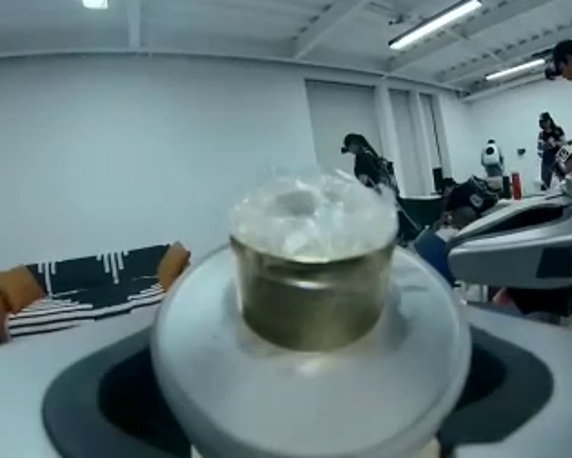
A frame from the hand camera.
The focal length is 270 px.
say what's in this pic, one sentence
A wrist or gripper camera view of a gold-coloured cylinder topped with crinkled clear plastic, right in front of a rounded grey-white surface, with a white-walled room and several people behind it.

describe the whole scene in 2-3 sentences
A shiny gold cylindrical object with crumpled clear plastic on top fills the middle of the view, in front of a smooth grey-white rounded part with dark recesses either side. Behind it is a bright room with white walls and ceiling strip lights, with a black and white patterned couch with orange-brown cushions on the left. On the right, people in dark clothes, some wearing headgear, are around a table and other equipment.

What's the spatial distance between point 213,169 and the container at 315,293?
Estimated: 3.09 meters.

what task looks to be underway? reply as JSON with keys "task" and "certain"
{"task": "possibly handling or moving a gold cylindrical object with clear plastic on top", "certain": false}

By how much does the camera's distance to point 202,109 exceed its distance to the container at 315,293?
The gap is 2.78 meters.

